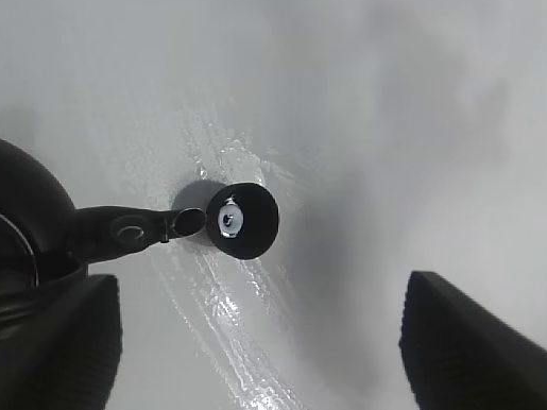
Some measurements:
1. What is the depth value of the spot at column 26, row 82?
approx. 298 millimeters
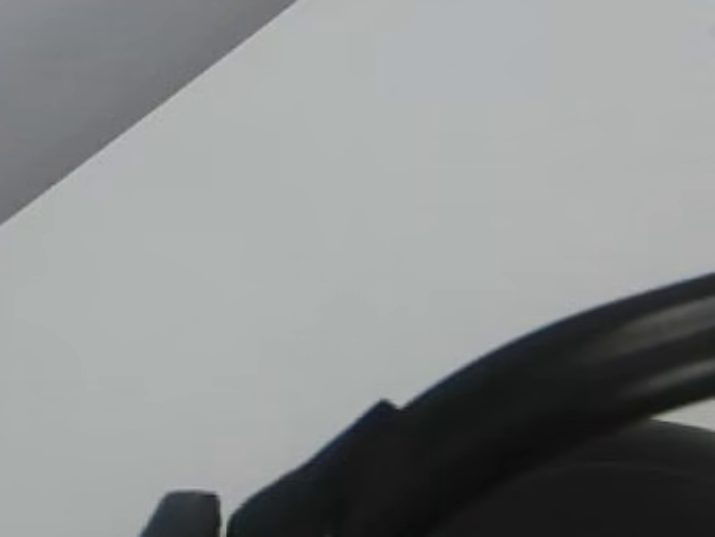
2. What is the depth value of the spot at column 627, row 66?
approx. 361 millimeters
